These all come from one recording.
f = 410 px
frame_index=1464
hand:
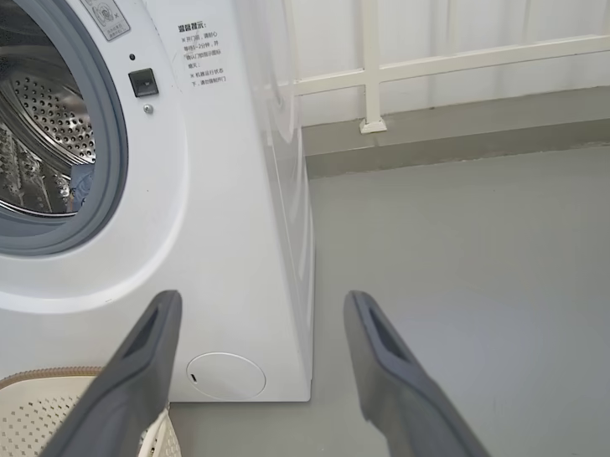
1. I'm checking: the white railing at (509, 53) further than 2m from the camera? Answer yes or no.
no
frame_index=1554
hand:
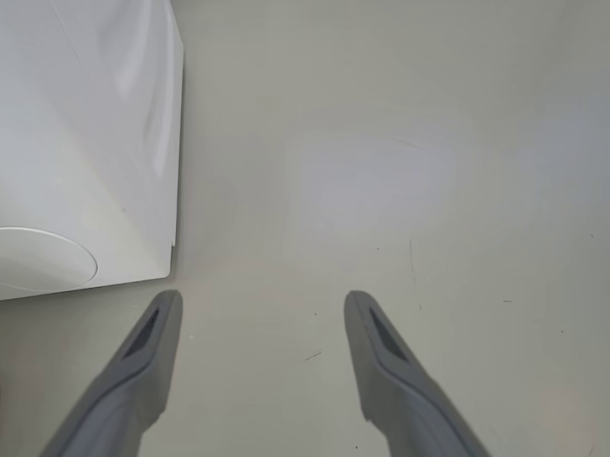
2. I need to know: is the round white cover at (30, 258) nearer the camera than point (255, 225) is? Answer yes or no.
yes
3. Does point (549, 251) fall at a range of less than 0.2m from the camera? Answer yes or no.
no
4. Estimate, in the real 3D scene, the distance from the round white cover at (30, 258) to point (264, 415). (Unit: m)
It comes to 0.23m.
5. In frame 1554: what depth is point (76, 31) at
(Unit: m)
0.24m from the camera.
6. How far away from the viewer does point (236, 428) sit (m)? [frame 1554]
I'd say 0.31m.
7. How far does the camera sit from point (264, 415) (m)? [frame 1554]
The depth is 0.32m.
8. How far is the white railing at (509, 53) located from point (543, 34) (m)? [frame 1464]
Best guess: 0.09m.
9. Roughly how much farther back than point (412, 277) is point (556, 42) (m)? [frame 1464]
It's 0.29m deeper.
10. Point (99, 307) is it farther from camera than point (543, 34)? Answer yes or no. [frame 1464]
no
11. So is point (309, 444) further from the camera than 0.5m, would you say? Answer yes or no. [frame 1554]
no
